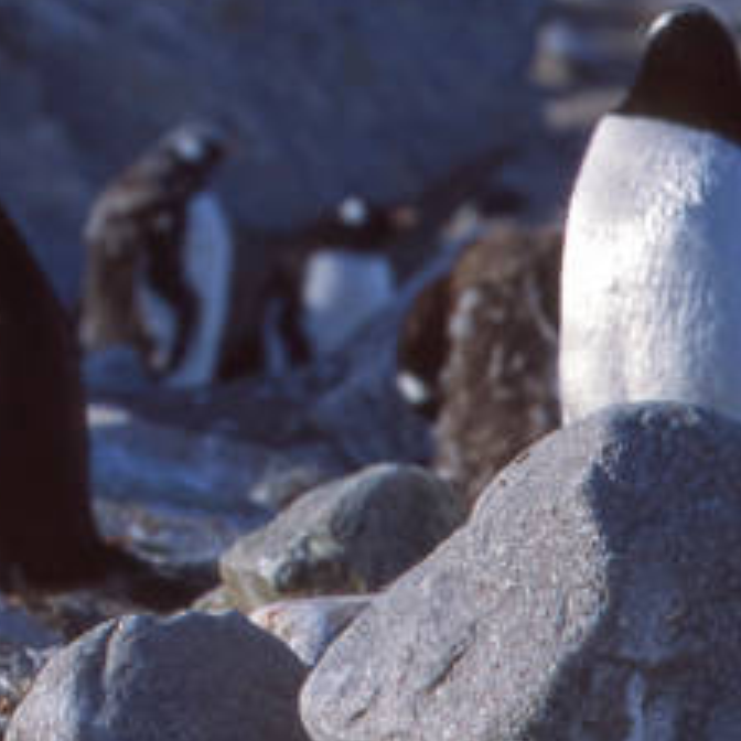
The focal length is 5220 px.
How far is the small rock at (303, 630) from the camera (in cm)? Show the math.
Edges: (249, 614), (359, 614)
Actual size ≈ 18.7 cm
Size in the image = 359 - 249 = 110 px
Distance from the camera = focal length * actual size / size in the image = 5220 * 18.7 / 110 = 887.4 cm
